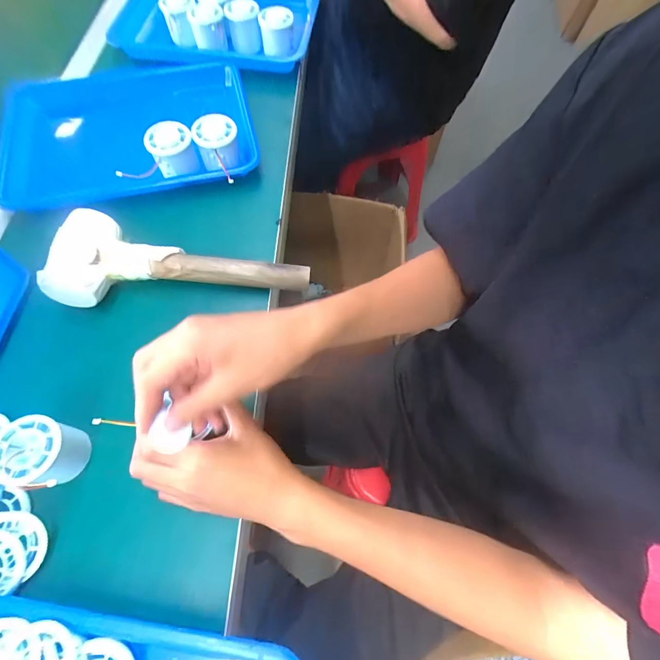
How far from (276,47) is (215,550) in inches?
29.68

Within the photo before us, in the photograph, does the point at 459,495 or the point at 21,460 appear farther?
the point at 459,495

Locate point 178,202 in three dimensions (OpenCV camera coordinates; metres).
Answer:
(-0.236, -0.198, 0.559)

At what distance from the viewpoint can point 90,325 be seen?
0.41 meters

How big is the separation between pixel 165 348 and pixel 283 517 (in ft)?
0.55

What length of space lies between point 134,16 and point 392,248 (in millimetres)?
805

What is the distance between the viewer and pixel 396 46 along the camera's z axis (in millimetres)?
787

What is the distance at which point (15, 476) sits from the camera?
293mm

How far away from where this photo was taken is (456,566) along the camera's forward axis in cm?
29.4

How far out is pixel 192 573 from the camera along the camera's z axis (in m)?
0.33

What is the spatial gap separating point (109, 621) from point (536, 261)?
0.41 metres

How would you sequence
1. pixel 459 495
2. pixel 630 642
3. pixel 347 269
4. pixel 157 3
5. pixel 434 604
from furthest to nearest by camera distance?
1. pixel 347 269
2. pixel 157 3
3. pixel 459 495
4. pixel 434 604
5. pixel 630 642

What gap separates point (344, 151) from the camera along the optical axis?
3.585ft

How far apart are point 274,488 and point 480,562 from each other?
0.18 meters

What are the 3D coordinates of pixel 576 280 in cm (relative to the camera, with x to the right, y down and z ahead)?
(15.9, -3.2, 23.2)

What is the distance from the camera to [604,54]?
0.19 m

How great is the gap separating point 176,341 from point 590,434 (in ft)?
0.99

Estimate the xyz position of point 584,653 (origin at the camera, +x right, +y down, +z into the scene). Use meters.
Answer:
(0.177, 0.224, 0.250)

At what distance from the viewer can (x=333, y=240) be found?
3.570 ft

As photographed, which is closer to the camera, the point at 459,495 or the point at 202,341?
the point at 202,341

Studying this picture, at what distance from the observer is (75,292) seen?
39.5cm

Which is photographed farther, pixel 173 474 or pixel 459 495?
pixel 459 495

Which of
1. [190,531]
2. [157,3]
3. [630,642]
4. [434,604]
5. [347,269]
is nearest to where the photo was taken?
[630,642]
